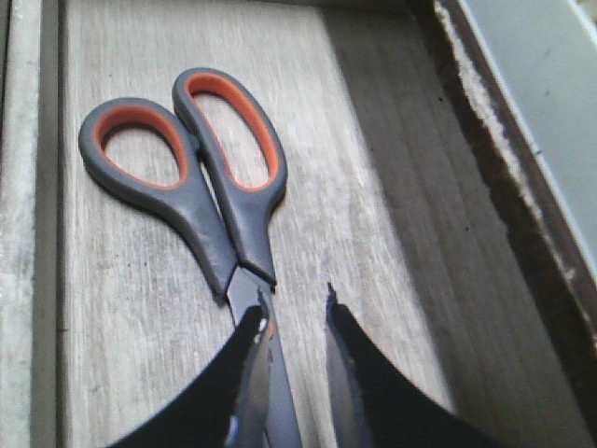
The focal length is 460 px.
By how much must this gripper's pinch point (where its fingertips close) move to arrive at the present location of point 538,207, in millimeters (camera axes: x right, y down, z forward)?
(60, -33, 1)

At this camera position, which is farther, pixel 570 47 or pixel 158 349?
pixel 158 349

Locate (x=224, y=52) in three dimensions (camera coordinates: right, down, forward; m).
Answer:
(-0.039, -0.081, 0.231)

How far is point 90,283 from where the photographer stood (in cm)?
16.3

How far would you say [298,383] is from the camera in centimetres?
16.7

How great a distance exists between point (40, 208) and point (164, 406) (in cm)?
9.6

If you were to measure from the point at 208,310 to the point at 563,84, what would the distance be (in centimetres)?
13.2

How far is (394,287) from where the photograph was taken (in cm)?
19.5

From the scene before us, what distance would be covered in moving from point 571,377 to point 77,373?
0.143 meters

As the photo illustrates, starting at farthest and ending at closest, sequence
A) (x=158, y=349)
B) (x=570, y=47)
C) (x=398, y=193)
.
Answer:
(x=398, y=193)
(x=158, y=349)
(x=570, y=47)

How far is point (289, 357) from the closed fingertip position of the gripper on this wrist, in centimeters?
5.7

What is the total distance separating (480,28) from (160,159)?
0.430ft

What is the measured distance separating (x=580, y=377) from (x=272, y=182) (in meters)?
0.124

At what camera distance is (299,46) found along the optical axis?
0.811ft

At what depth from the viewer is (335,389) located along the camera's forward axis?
0.339 feet

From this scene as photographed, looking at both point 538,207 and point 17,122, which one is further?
point 17,122

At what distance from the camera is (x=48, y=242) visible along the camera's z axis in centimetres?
15.0

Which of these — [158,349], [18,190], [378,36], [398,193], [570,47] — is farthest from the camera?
[378,36]

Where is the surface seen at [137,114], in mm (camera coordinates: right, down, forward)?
(-69, -42, 193)

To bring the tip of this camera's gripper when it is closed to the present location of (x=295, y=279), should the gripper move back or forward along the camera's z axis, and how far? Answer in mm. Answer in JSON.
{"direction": "forward", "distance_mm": 67}

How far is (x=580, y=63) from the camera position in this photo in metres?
0.107

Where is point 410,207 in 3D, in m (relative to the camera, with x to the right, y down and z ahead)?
(0.052, -0.003, 0.217)

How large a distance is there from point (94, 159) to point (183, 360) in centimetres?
8.1

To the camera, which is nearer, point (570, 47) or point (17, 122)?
point (570, 47)

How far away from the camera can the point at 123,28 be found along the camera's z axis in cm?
22.1

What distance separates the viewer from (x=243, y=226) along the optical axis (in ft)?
0.579

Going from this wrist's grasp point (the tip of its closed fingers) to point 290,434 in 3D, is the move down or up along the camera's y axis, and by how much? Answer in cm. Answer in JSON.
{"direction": "down", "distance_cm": 4.1}
